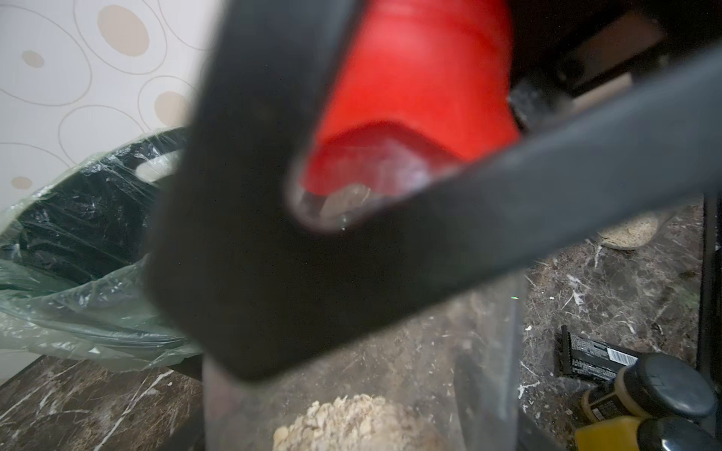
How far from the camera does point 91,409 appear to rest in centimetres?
34.4

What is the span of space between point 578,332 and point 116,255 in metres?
0.54

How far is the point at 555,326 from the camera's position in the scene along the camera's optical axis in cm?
31.9

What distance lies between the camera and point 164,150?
11.02 inches

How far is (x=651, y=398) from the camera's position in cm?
18.8

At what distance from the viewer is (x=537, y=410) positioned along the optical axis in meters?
0.27

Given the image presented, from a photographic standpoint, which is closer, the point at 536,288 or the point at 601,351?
the point at 601,351

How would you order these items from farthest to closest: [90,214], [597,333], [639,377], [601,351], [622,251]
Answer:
[622,251] → [597,333] → [601,351] → [90,214] → [639,377]

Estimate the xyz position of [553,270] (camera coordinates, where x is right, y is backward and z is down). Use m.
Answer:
(0.285, -0.367, 0.061)

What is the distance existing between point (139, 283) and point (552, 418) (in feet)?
1.25

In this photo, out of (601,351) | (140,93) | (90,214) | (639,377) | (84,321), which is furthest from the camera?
(140,93)

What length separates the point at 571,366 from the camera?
280mm

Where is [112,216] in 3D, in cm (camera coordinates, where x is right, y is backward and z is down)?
(-25.9, -26.6, -0.8)

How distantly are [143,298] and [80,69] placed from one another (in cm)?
43.5

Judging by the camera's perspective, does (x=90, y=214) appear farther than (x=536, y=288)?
No

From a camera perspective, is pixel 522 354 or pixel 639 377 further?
pixel 522 354

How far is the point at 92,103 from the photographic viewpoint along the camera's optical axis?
1.259 ft

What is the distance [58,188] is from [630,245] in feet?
2.23

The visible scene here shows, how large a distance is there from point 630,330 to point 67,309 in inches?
20.58

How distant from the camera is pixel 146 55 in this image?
0.41 metres

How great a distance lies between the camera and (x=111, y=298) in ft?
0.45

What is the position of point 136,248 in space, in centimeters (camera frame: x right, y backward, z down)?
(-25.4, -28.9, 2.5)
